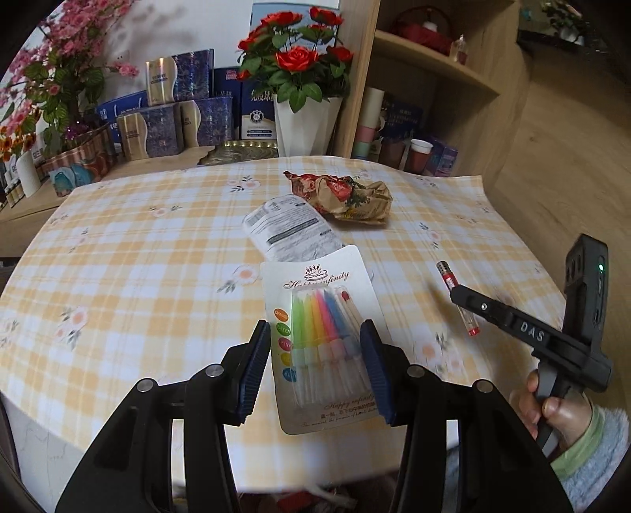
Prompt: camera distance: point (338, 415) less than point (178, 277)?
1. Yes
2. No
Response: 1

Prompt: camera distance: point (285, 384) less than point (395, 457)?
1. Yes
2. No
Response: 1

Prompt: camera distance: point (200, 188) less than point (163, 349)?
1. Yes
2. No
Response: 2

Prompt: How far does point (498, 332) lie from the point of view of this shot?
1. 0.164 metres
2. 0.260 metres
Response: 2

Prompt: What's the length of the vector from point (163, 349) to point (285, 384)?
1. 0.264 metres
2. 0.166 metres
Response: 2

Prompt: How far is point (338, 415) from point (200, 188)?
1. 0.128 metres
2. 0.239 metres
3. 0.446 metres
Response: 3

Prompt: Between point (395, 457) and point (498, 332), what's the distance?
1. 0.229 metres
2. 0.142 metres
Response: 1

